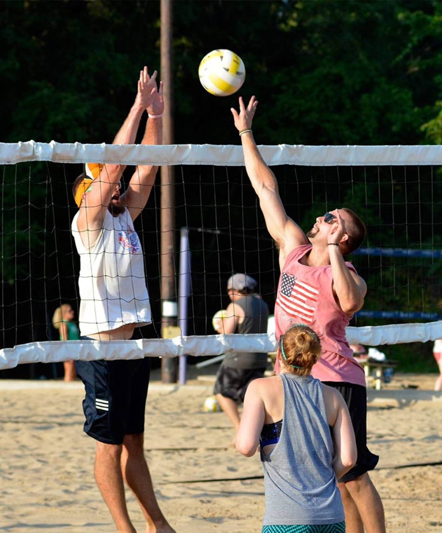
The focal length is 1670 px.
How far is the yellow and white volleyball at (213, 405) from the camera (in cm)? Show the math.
Edge pixels: (203, 407), (220, 407)
Actual size ≈ 20.2 cm
Size in the image = 220 - 203 = 17 px
Depth = focal length · actual size / size in the image = 1670 · 20.2 / 17 = 1984.4 cm
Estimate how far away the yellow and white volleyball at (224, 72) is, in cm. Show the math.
Edge pixels: (198, 73), (245, 73)
Actual size ≈ 28.8 cm
Size in the image = 245 - 198 = 47 px
Depth = focal length · actual size / size in the image = 1670 · 28.8 / 47 = 1023.3 cm
